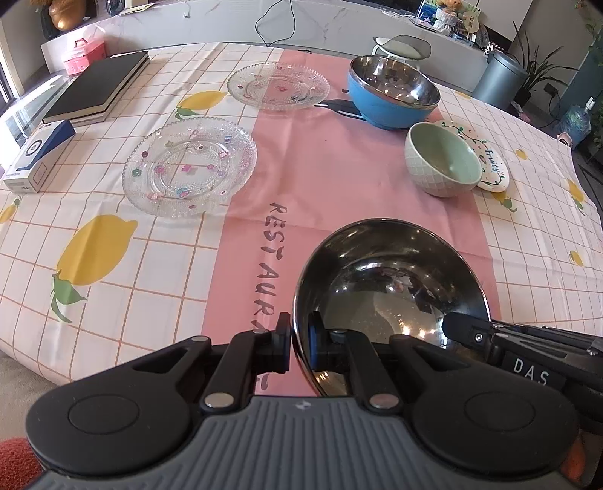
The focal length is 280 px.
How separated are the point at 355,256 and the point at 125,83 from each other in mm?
482

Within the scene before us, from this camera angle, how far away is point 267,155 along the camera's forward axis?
304 mm

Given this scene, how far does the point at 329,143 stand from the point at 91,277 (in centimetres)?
30.6

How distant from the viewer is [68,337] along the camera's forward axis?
7.21 inches

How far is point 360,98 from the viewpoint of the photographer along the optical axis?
1.026 ft

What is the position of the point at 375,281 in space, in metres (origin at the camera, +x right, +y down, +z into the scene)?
(0.049, 0.020, 0.184)

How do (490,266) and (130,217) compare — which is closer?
(130,217)

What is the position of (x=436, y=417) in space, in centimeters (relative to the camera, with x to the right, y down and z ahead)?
(3.0, 3.7, 4.9)

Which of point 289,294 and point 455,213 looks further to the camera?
point 455,213

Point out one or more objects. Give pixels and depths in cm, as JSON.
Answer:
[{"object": "fruit plate", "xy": [489, 161], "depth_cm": 36.3}, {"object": "table", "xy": [339, 180], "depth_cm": 29.9}]

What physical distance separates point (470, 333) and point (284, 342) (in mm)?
122

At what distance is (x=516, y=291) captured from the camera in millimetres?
265

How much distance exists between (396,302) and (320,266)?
6.4cm

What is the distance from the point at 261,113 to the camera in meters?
0.341

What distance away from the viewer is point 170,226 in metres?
0.248

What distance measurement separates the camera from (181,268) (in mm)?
231

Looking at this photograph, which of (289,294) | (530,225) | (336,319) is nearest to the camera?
(336,319)

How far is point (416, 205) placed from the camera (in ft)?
0.980
